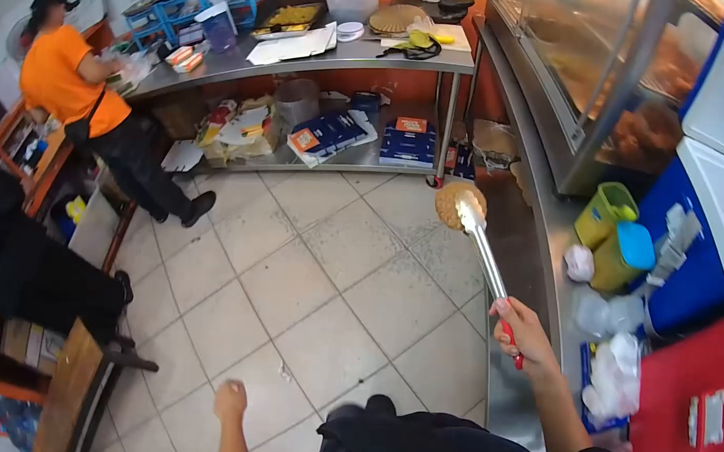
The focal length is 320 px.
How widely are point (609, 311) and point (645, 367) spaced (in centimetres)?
19.7

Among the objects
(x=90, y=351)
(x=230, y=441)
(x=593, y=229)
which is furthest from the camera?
(x=90, y=351)

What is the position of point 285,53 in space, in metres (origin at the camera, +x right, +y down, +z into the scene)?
(-0.313, -0.712, 1.146)

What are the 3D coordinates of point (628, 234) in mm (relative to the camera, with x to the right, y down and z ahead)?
(534, 1, 475)

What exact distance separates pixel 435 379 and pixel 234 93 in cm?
209.0

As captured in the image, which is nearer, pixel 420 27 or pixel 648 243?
pixel 648 243

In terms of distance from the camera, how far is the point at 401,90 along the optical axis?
192.7 cm

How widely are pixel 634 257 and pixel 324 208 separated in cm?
153.6

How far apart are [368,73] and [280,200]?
1.04m

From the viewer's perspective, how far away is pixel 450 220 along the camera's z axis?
0.49 metres

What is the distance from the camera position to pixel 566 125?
2.078ft

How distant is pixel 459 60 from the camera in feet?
3.52

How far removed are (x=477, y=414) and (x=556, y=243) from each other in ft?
2.87

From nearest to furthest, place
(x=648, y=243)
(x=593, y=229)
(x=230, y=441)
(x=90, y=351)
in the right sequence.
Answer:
(x=230, y=441) → (x=648, y=243) → (x=593, y=229) → (x=90, y=351)

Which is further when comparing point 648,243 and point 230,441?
point 648,243

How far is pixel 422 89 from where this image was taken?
6.188ft

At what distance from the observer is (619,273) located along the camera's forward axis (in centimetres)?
47.5

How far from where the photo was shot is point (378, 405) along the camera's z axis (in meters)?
1.21

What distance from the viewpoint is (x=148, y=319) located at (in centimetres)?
157.6

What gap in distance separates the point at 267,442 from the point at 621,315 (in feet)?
4.63

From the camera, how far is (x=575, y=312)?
0.55 metres

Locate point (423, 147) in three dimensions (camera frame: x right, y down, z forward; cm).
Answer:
(33.0, -43.0, 167.6)

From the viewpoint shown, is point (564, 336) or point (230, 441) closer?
point (230, 441)
